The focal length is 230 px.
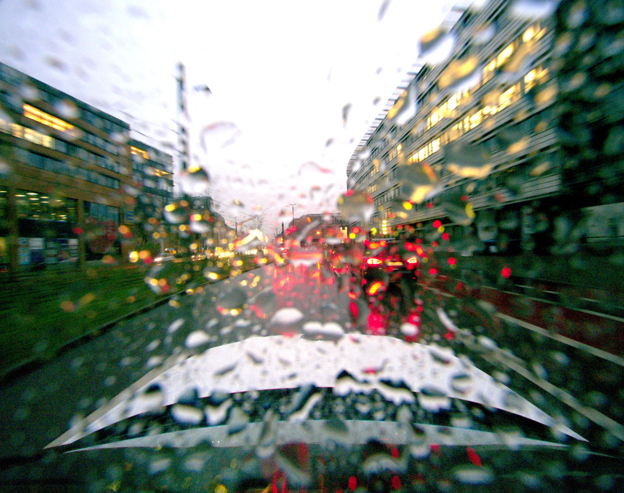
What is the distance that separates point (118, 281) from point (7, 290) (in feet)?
14.7

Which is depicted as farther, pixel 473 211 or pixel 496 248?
pixel 473 211

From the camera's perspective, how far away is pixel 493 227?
23.7 meters

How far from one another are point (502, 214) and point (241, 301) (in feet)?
89.2

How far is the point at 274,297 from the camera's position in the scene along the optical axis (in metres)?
7.30

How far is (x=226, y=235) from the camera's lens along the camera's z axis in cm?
4739

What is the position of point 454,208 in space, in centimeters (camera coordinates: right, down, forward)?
(1516, -398, 2568)

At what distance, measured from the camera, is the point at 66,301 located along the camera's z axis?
7.88 meters

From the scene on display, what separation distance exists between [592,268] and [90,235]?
56812 mm

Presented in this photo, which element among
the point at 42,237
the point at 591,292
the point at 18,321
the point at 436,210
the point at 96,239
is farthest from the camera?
the point at 96,239

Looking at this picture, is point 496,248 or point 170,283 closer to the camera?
point 170,283

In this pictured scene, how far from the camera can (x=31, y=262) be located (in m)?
30.8

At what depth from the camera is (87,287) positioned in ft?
40.0

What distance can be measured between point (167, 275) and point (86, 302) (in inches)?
392

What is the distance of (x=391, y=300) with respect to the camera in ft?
24.0

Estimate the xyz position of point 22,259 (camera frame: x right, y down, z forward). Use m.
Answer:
(-37.54, 1.84, 29.88)

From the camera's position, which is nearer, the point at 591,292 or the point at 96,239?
the point at 591,292

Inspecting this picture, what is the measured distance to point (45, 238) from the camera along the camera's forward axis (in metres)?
32.4

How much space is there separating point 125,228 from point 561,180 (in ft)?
200

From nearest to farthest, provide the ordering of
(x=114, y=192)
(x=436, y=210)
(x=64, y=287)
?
(x=64, y=287) < (x=436, y=210) < (x=114, y=192)

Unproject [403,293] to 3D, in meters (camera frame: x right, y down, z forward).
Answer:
(2.73, 1.50, 7.33)

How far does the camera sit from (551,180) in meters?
16.6

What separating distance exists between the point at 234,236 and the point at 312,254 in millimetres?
21127
